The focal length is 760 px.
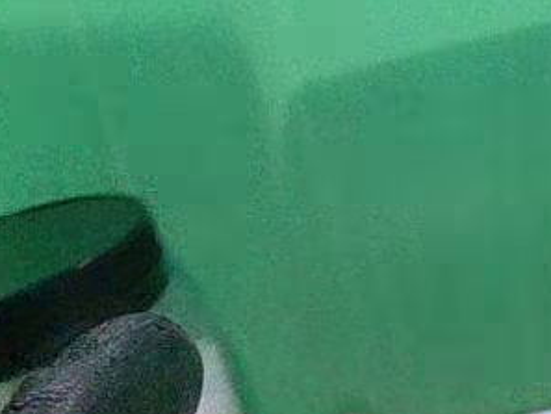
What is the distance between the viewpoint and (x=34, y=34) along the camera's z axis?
0.296 metres

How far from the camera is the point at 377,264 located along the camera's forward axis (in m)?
0.314

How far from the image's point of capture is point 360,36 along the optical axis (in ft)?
0.941

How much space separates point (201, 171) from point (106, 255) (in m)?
0.078

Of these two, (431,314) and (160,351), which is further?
(431,314)

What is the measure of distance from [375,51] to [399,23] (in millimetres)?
13

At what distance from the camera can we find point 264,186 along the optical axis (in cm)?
30.8

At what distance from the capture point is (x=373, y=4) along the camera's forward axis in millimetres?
283

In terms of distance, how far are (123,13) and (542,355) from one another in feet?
0.730

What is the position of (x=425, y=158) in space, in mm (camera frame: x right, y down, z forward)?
(60, -19, 300)

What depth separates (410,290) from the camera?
0.317 metres

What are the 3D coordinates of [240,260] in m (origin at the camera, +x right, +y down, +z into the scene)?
(-0.014, 0.023, 0.317)

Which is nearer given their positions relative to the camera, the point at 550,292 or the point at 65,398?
the point at 65,398

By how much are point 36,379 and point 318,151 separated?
0.754 feet

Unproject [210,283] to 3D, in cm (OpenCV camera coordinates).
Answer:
(-2.7, 3.2, 32.1)

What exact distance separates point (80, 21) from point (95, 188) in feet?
0.207

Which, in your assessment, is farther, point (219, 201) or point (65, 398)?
point (219, 201)

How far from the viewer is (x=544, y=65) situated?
0.935 feet

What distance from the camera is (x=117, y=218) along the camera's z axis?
0.882 feet

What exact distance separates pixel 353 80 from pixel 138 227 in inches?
3.91

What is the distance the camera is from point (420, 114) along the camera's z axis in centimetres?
29.4
